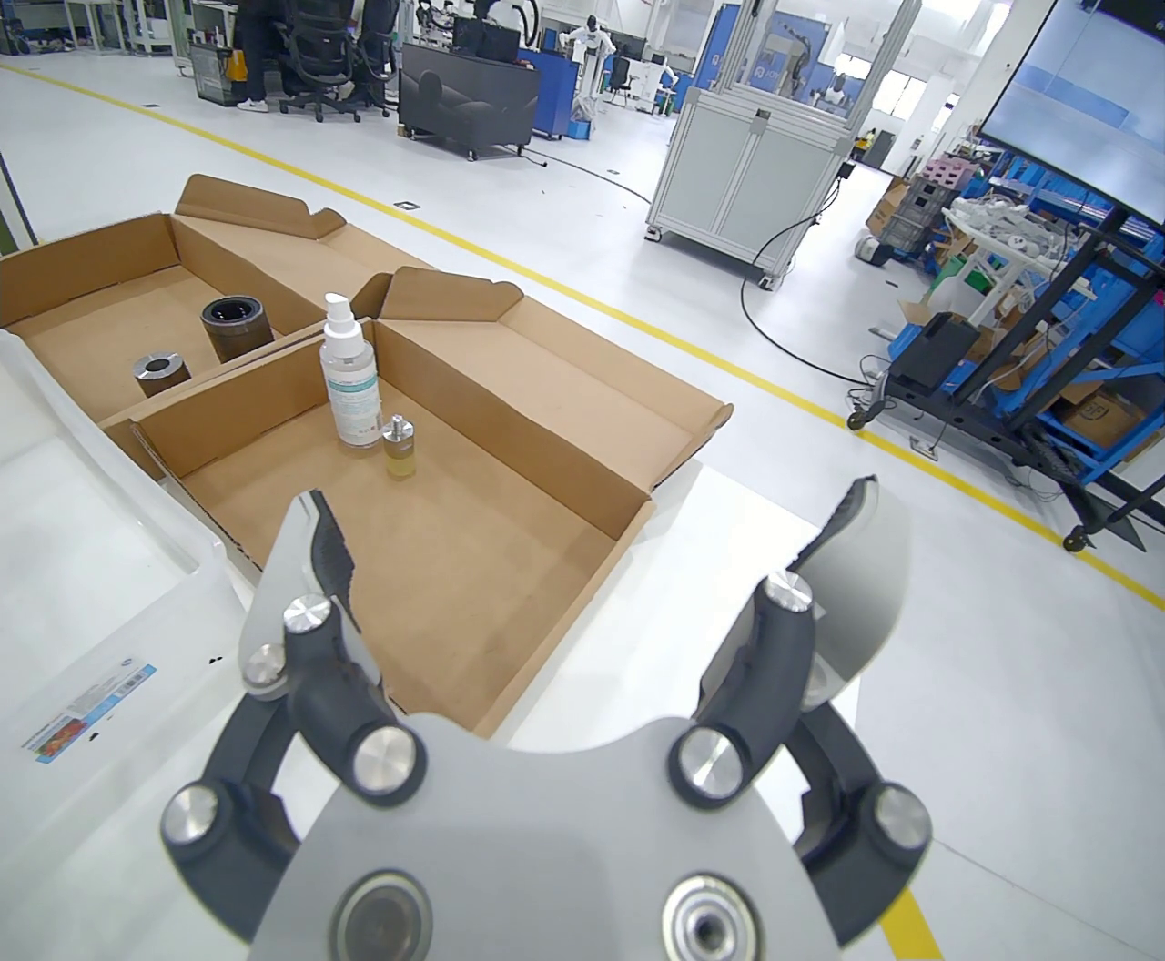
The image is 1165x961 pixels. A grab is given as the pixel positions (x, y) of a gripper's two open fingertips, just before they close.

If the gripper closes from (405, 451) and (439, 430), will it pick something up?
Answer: No

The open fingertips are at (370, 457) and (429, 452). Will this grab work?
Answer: Yes

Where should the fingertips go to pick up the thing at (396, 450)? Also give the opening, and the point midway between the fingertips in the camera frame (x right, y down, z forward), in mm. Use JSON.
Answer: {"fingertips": [[381, 463], [420, 437]], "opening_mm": 43, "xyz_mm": [-142, -13, 372]}

